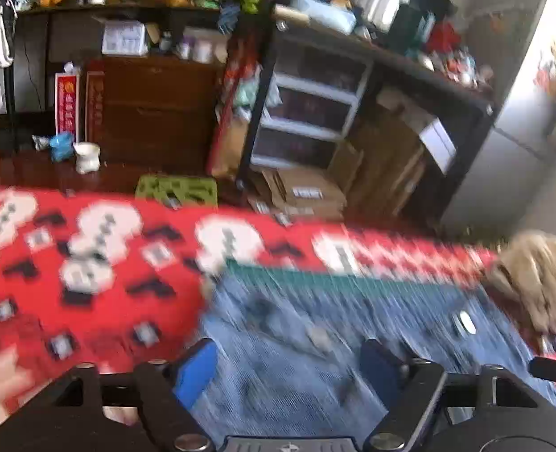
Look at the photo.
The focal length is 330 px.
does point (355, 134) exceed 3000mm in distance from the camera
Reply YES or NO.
NO.

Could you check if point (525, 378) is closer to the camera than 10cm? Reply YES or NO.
NO.

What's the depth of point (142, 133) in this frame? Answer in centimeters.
128cm.

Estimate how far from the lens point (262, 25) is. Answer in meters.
1.02m.

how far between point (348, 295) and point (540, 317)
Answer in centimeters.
29cm.

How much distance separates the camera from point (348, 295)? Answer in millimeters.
308mm.

